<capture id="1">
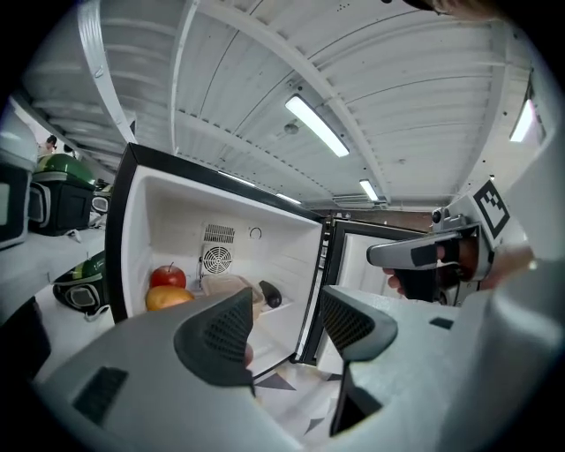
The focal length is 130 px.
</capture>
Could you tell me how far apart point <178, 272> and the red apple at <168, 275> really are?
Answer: 27 mm
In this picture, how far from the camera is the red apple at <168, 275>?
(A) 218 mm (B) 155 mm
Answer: A
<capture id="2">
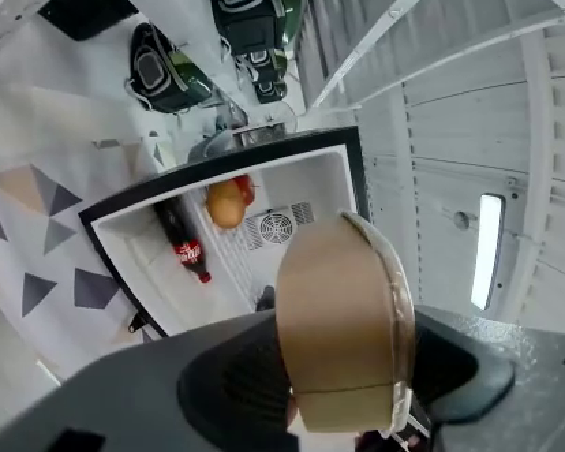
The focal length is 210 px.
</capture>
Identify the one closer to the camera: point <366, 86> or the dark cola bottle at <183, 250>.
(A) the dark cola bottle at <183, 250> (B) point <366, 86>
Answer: A
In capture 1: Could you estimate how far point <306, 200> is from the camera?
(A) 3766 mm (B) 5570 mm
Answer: B
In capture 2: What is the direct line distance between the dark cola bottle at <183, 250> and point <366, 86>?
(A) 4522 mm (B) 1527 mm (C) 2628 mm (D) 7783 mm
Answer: B
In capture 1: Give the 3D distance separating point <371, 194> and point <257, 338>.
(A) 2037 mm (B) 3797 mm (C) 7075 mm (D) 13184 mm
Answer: B
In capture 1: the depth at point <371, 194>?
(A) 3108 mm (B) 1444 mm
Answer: A
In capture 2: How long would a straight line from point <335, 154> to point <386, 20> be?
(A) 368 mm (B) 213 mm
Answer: A
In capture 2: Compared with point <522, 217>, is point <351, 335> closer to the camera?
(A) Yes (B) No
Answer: A
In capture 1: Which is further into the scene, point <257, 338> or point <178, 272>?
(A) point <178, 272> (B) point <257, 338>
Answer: B
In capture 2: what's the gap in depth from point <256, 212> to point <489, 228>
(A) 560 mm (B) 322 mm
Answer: A
